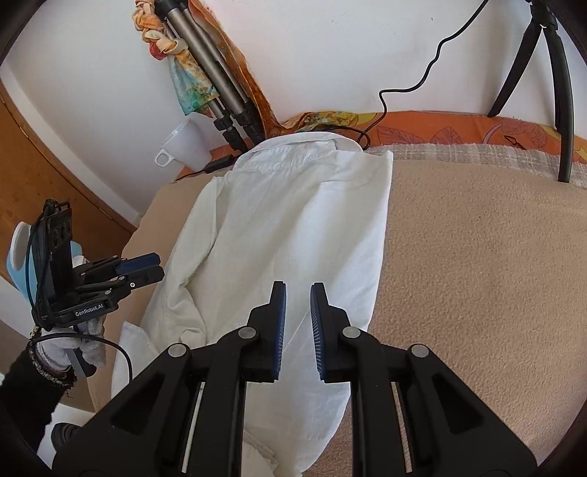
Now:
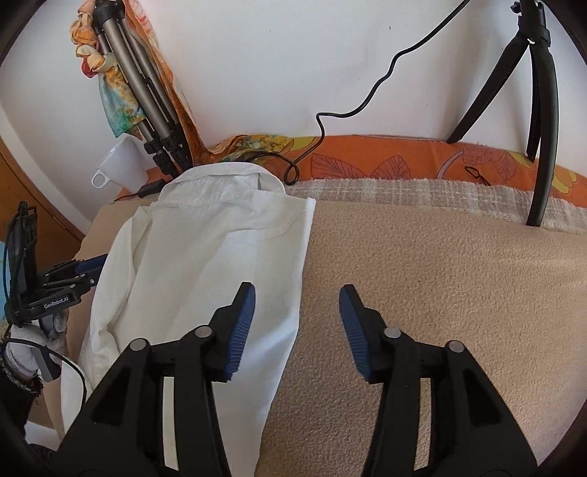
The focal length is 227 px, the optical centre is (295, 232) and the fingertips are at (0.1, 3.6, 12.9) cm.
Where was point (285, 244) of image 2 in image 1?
[370, 191]
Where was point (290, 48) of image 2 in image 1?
[352, 36]
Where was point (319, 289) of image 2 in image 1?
[402, 224]
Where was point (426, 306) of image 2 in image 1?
[487, 235]
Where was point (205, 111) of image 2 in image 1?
[275, 90]
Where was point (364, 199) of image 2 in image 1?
[428, 158]
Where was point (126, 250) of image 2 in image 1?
[209, 208]
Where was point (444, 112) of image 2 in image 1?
[483, 92]
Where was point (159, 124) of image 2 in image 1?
[233, 101]
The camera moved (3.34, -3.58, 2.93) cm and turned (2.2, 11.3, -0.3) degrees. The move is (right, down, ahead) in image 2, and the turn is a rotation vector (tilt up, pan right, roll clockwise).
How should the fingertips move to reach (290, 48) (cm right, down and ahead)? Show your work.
Match in image 1: (352, 36)
Lens distortion: too large to triangulate
Depth by eye: about 16.9 cm
Right of the camera: about -0.5 cm
Down from the camera: about -18.1 cm
Offset = (right, down, depth) - fingertips = (-0.5, -18.1, 16.9) - (0.1, 3.6, 12.9) = (-0.6, -21.7, 4.0) cm
Is that point where the fingertips would close? no
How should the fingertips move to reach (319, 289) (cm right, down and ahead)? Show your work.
Match in image 1: (402, 224)
Lens distortion: small
Corrected for the turn = (402, 224) rotated by (-2.2, -11.3, 0.3) degrees = (351, 233)
Parallax in y = 233 - 289 = -56 px
Pixels from centre = 233 - 232 = 1 px
Depth = (focal length * move down - pixels from centre * move ahead) / parallax = (227 * (-3.58) - 1 * 2.93) / (-56) = (-812.66 - 2.93) / (-56) = -815.59 / (-56) = 14.6 cm
Right of the camera = (x - centre x) * depth / focal length = (319 - 295) * 14.6 / 227 = 1.5 cm
Down from the camera = (y - centre y) * depth / focal length = (289 - 232) * 14.6 / 227 = 3.7 cm
Offset = (right, down, depth) - fingertips = (1.5, 3.7, 14.6) - (0.1, 3.6, 12.9) = (1.4, 0.1, 1.7) cm
Is that point where the fingertips would close? no
